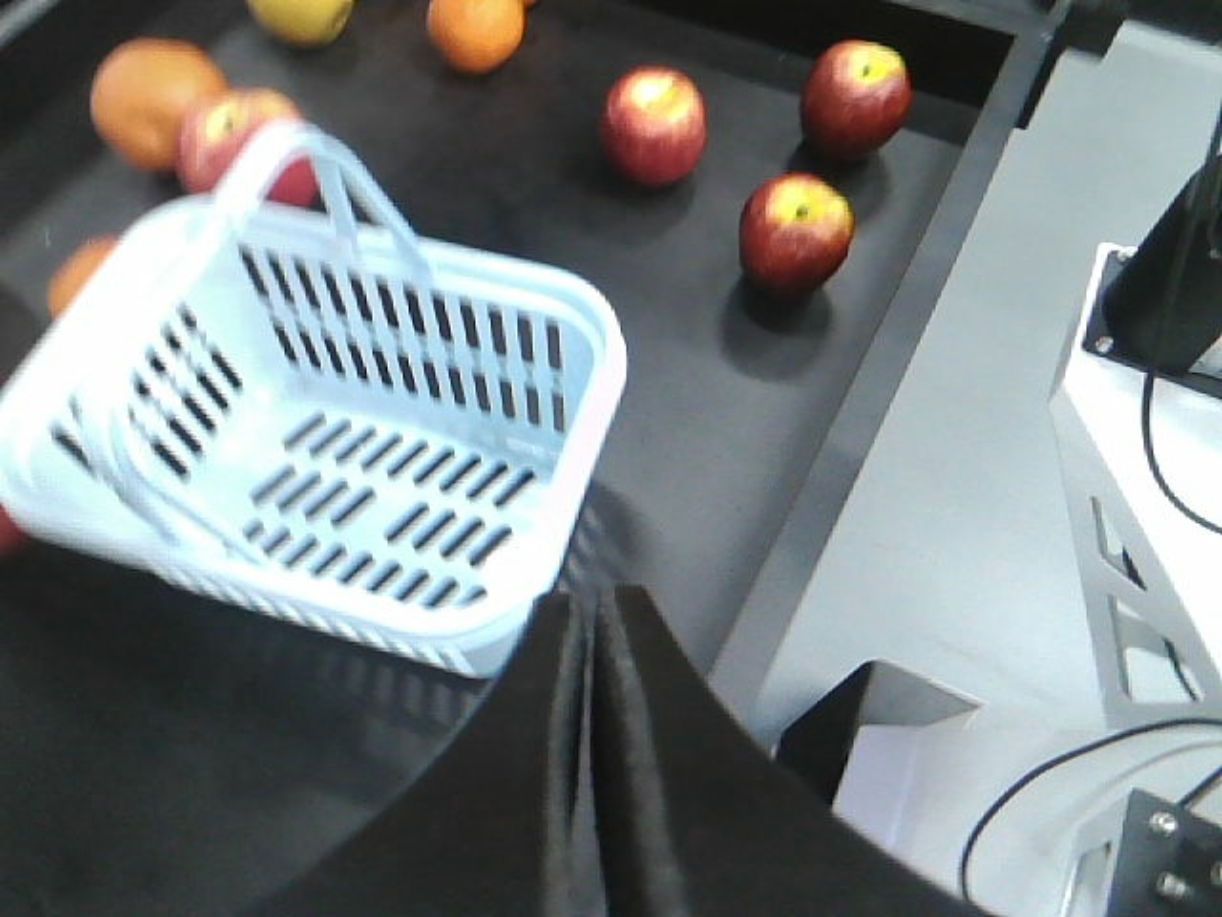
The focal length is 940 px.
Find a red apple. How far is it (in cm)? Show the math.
Pixel: (652, 128)
Endpoints: (653, 65), (653, 186)
Size in pixels = 186 - 65 = 121 px
True size ~ 8.4 cm
Depth = focal length * true size / size in pixels = 940 * 8.4 / 121 = 65.3 cm
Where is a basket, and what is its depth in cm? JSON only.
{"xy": [329, 419], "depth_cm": 60.9}
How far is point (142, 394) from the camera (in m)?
0.517
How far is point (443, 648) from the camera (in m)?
0.398
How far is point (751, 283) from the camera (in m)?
0.656
